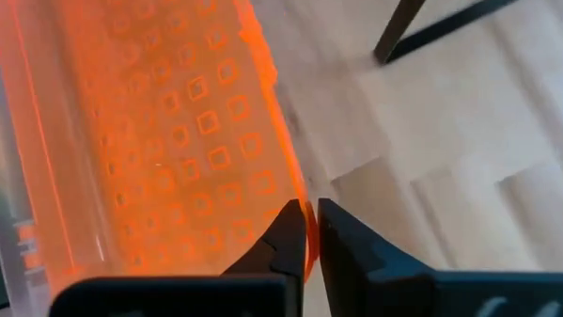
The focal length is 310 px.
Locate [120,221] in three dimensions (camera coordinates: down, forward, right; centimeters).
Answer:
(3.8, 18.1, -9.6)

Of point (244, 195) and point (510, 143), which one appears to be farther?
point (510, 143)

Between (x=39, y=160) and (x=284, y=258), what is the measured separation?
0.192 meters

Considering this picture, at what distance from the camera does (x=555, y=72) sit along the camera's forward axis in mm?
193

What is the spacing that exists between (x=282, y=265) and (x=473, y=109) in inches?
7.39

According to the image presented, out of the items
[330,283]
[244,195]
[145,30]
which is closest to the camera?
[330,283]

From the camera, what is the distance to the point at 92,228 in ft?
0.601

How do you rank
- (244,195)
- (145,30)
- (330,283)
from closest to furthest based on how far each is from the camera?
(330,283) < (244,195) < (145,30)

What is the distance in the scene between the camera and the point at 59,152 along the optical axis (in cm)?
18.7

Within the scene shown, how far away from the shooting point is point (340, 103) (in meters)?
0.196

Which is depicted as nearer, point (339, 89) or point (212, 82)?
point (212, 82)

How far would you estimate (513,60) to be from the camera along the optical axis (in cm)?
19.5

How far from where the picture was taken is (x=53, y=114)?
19.0 centimetres

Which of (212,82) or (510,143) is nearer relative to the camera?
(212,82)

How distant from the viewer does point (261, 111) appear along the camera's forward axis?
0.523ft

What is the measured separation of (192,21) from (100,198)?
119 mm

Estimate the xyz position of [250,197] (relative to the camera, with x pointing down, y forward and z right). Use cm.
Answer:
(2.0, 15.6, -1.6)

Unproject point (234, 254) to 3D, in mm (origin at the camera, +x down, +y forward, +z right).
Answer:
(49, 156, -24)

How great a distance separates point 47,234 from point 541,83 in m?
0.322

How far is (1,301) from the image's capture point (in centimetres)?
18.0

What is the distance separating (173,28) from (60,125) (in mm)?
95

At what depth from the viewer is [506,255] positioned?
183 mm

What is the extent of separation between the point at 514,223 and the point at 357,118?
0.380ft
